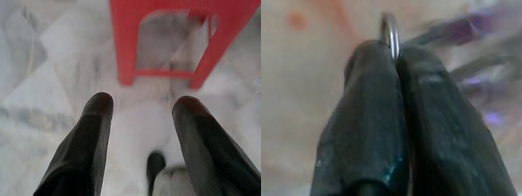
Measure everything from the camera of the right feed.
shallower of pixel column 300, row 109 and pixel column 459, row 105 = Pixel column 459, row 105.
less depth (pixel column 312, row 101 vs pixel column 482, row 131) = Pixel column 482, row 131.
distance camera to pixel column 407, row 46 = 3.7 inches.
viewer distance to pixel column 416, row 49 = 3.5 inches.
